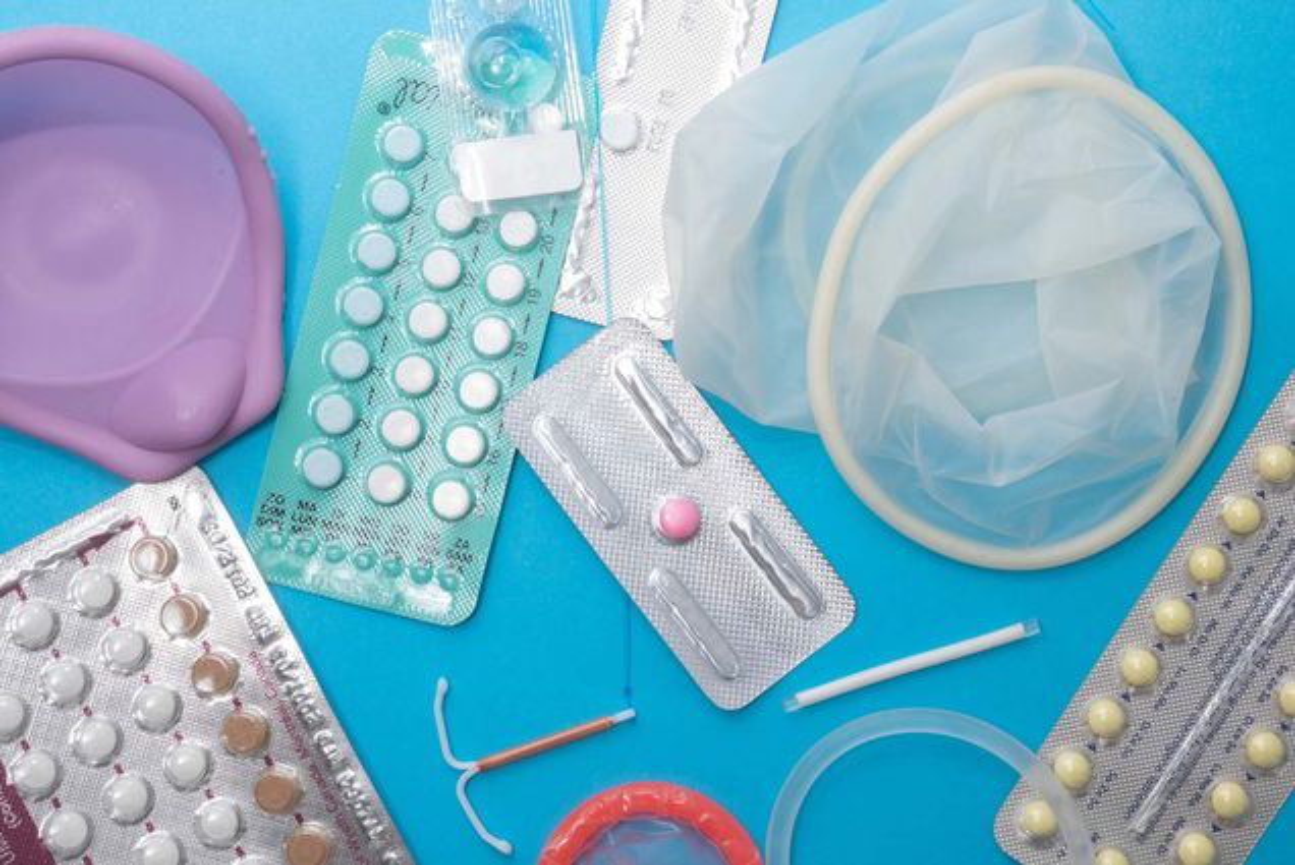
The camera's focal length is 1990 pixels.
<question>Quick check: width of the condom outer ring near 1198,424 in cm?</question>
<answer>That'd be about 6.2 cm.</answer>
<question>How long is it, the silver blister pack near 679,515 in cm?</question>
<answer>5.7 cm end to end.</answer>
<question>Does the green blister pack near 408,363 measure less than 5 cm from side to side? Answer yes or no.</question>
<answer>Yes.</answer>
